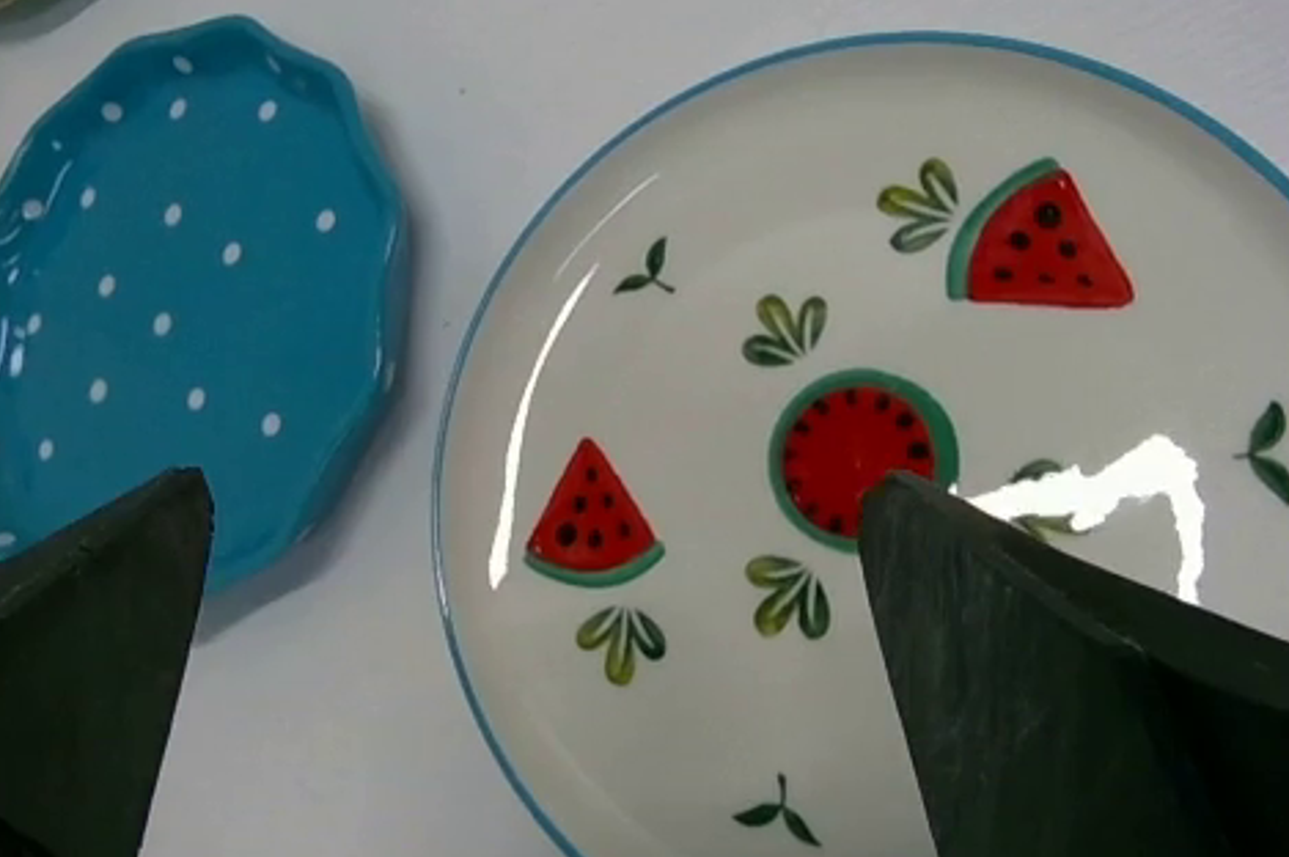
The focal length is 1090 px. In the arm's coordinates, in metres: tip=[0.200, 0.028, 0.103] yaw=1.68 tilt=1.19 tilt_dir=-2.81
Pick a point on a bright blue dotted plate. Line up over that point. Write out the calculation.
Bright blue dotted plate: pixel (182, 287)
Where the gripper would land: (778, 549)
Offset right in the picture ~ -0.192 m
Offset up in the picture ~ 0.092 m
Picture right, in the arm's axes = (cos(yaw), sin(yaw)) = (cos(1.68), sin(1.68)) = (-0.109, 0.994)
Picture up, in the arm's axes = (-sin(yaw), cos(yaw)) = (-0.994, -0.109)
Move = offset right * picture right + offset up * picture up = -0.192 * (-0.109, 0.994) + 0.092 * (-0.994, -0.109) = (-0.071, -0.201) m
New position = tip + move = (0.200, 0.028) + (-0.071, -0.201) = (0.129, -0.173) m
Length of the move = sqrt((-0.071)**2 + (-0.201)**2) = 0.213 m
Lined up before the move (within 0.02 m)? 0.213 >= 0.02, so no
